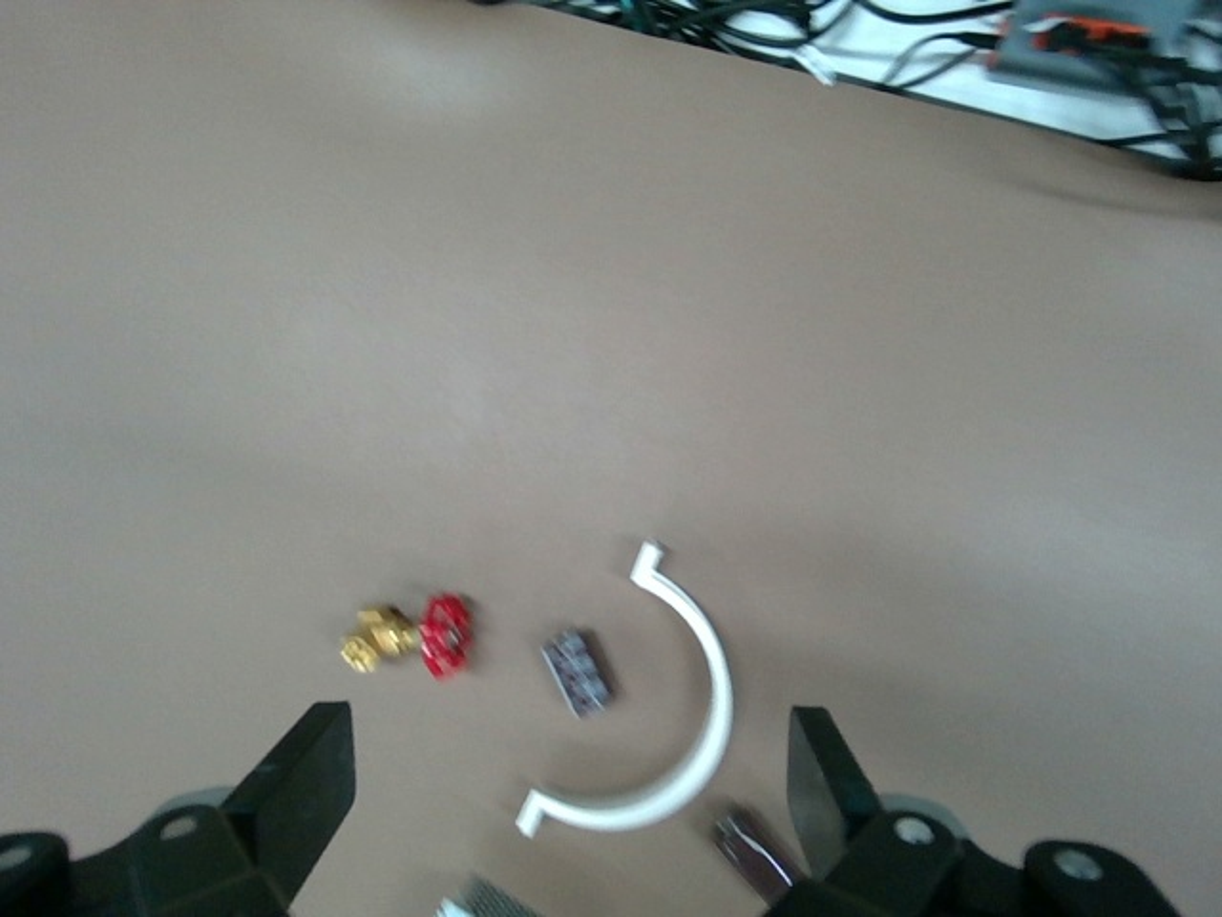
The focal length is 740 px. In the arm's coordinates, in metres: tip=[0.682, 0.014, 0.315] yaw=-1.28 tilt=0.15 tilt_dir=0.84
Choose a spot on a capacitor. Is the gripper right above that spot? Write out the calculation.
Capacitor: at (753, 853)
Spot straight below the gripper: (639, 582)
Offset right in the image: about 0.068 m
Offset up in the image: about -0.164 m
Image right, in the arm's axes = (cos(yaw), sin(yaw)) = (cos(-1.28), sin(-1.28)) = (0.287, -0.958)
Image up, in the arm's axes = (-sin(yaw), cos(yaw)) = (0.958, 0.287)
Move = offset right * image right + offset up * image up = 0.068 * (0.287, -0.958) + (-0.164) * (0.958, 0.287) = (-0.138, -0.112) m
Goal = tip + move = (0.682, 0.014) + (-0.138, -0.112) = (0.544, -0.098) m
Distance to move = sqrt((-0.138)^2 + (-0.112)^2) = 0.178 m
Lined up (within 0.02 m)? 0.178 >= 0.02, so no
